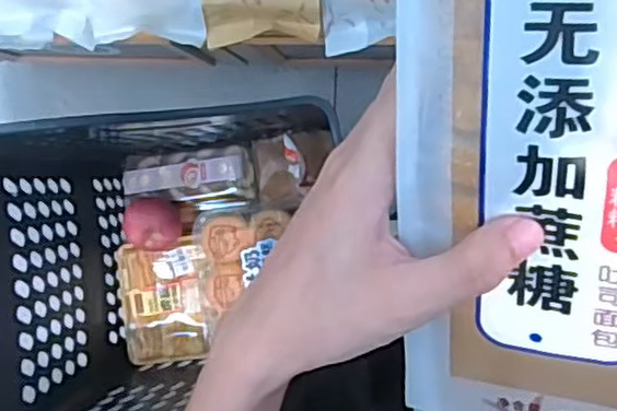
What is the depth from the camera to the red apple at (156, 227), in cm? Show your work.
Edges: (122, 224), (183, 224)
Physical size parallel to the image plane ≈ 9.1 cm
Size in pixels = 183 - 122 = 61 px
Focal length ≈ 700 px
Distance = focal length × physical size / size in pixels = 700 × 9.1 / 61 = 104.4 cm
